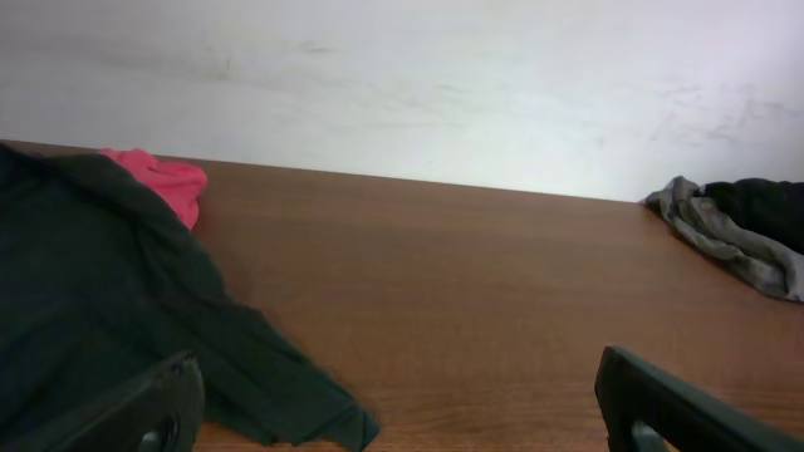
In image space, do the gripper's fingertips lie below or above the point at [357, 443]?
The gripper's fingertips appear above the point at [357, 443] in the 2D image.
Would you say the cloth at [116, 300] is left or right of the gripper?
Should be left.
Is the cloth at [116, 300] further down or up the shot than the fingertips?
The cloth at [116, 300] is further up in the shot.
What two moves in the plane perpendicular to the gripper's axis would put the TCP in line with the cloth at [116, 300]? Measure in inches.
The gripper should go 8.3 inches left and 4.2 inches down.
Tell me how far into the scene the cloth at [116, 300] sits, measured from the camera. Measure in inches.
It's roughly 11.7 inches from the lens.
